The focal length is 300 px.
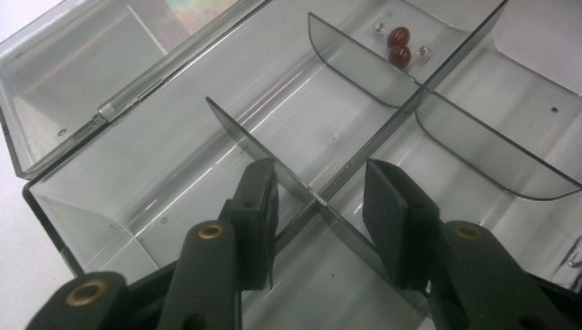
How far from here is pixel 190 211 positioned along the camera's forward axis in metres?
0.13

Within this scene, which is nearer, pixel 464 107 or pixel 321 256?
pixel 321 256

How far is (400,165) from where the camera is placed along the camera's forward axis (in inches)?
4.94

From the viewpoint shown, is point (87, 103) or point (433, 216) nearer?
point (433, 216)

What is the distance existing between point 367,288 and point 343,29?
0.13 m

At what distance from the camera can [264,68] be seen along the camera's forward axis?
0.15 m

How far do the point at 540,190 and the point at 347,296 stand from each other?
3.20 inches

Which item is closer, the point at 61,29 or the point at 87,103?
the point at 87,103

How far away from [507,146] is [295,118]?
0.274 feet

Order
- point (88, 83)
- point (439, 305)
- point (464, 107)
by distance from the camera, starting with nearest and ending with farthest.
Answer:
point (439, 305) < point (464, 107) < point (88, 83)

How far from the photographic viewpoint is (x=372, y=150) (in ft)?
0.39

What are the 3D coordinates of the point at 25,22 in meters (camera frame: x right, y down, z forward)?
(-0.161, -0.086, 0.180)

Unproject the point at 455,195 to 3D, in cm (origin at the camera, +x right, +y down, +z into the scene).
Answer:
(6.6, 1.2, 11.9)

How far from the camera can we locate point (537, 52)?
143 millimetres

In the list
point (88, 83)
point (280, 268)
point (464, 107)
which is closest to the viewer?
point (280, 268)

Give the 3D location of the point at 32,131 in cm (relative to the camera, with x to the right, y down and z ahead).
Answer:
(-13.0, -1.7, 14.9)

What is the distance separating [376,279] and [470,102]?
9.1 cm

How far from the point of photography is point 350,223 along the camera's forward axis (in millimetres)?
116

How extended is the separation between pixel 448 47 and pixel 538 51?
1.66 inches

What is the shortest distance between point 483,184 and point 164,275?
121 mm

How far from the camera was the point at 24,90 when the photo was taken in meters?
0.16

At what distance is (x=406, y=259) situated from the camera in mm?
65

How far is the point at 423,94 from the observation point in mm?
115
